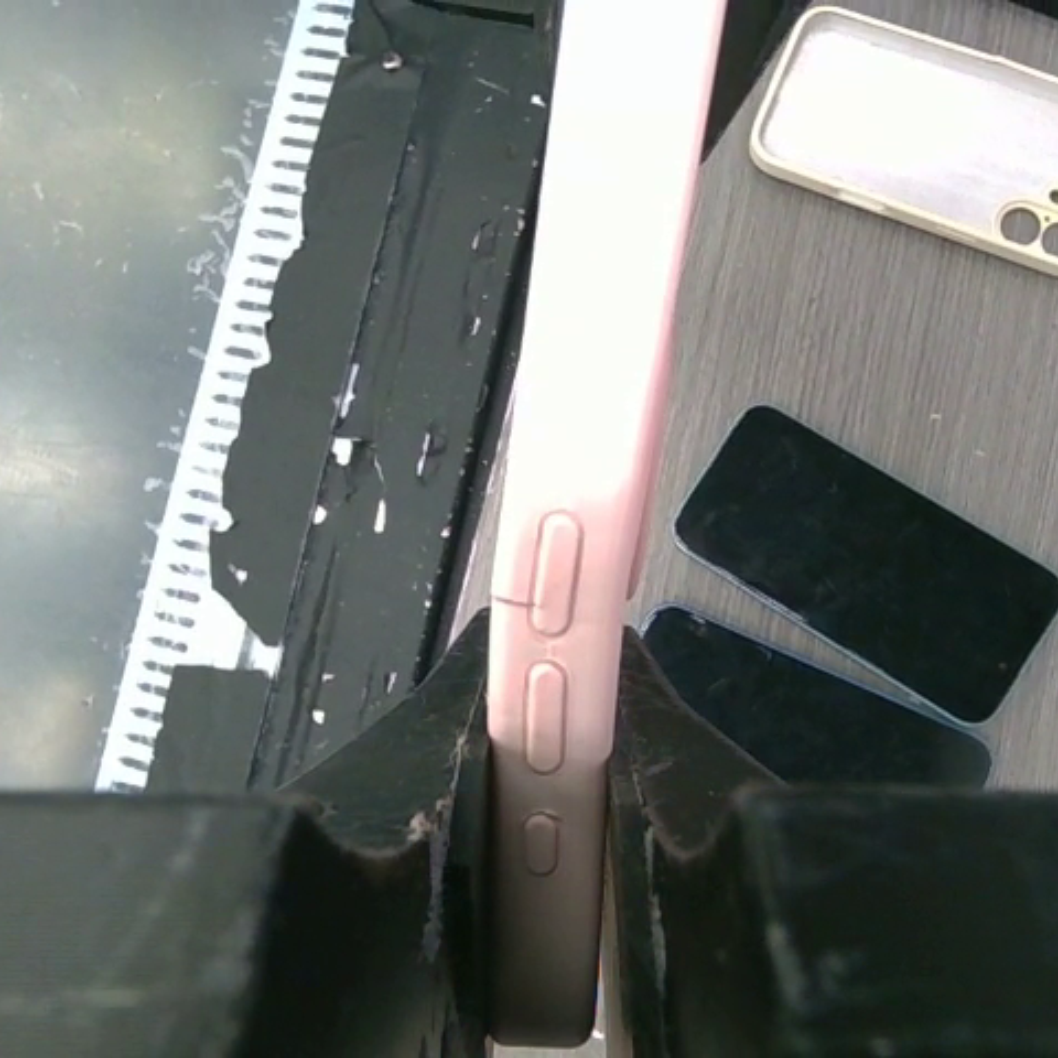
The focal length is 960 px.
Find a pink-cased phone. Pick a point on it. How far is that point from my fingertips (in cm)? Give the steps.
Where the fingertips would meet: at (552, 640), depth ≈ 14.9 cm
Pink-cased phone: at (633, 71), depth ≈ 7.2 cm
Forward = object depth - fingertip depth = 7.2 - 14.9 = -7.7 cm
Right of the fingertips ≈ 0.8 cm
Down from the fingertips ≈ -5.2 cm
Distance = √(forward² + right² + down²) = √((-7.7)² + 0.8² + (-5.2)²) = 9.3 cm
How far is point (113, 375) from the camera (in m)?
0.430
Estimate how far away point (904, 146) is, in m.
0.400
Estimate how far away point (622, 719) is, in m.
0.099
